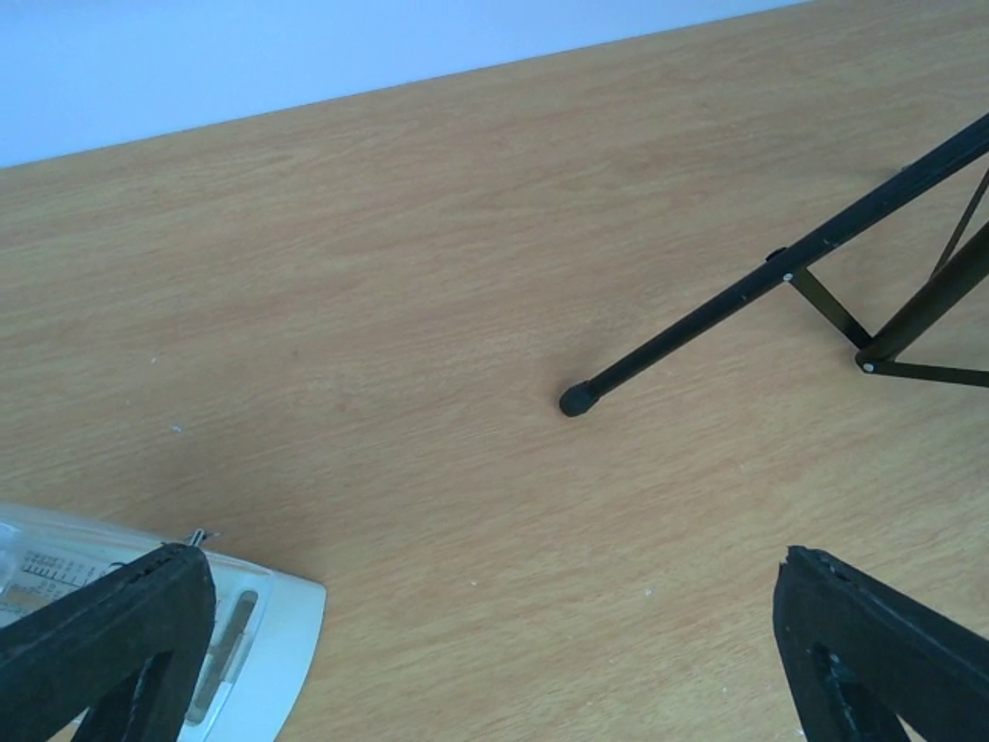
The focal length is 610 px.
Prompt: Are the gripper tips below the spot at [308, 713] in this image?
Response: No.

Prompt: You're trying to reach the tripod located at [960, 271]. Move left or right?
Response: Right.

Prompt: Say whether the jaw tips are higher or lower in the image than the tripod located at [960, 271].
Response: Lower.

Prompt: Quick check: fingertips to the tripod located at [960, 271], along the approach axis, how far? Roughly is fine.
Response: 25 centimetres.

